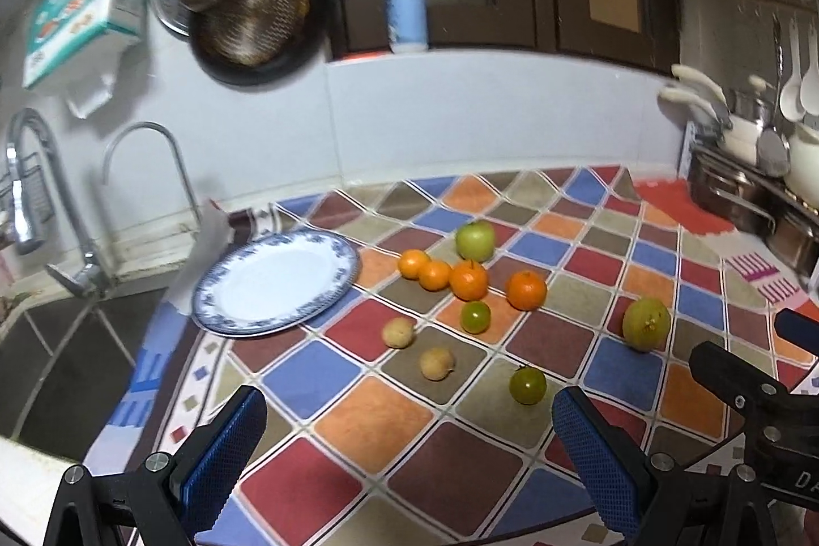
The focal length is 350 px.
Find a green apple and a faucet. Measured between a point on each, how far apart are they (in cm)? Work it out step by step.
Green apple: pixel (474, 240), depth ≈ 38.6 cm
Faucet: pixel (137, 126), depth ≈ 31.2 cm
Gap across the image ≈ 45.6 cm
Depth gap = 38.6 − 31.2 = 7.4 cm
Straight-line distance = √(gap across the image² + depth gap²) = √(45.6² + 7.4²) = 46.2 cm
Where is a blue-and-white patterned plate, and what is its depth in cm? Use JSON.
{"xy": [276, 281], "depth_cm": 40.8}
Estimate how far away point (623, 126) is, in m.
0.526
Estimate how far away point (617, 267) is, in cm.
38.0
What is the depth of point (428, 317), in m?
0.340
